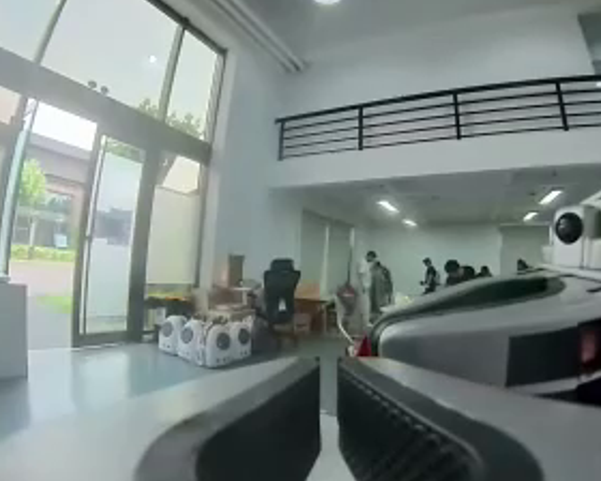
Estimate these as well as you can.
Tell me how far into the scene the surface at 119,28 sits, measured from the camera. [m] Around 2.816 metres.
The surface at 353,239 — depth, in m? Around 6.283 metres.
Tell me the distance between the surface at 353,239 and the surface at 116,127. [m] Around 4.535 metres.
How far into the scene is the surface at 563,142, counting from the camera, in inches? Around 119.4 inches.
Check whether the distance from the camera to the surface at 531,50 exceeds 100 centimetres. Yes.
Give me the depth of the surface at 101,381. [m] Around 2.233 metres.
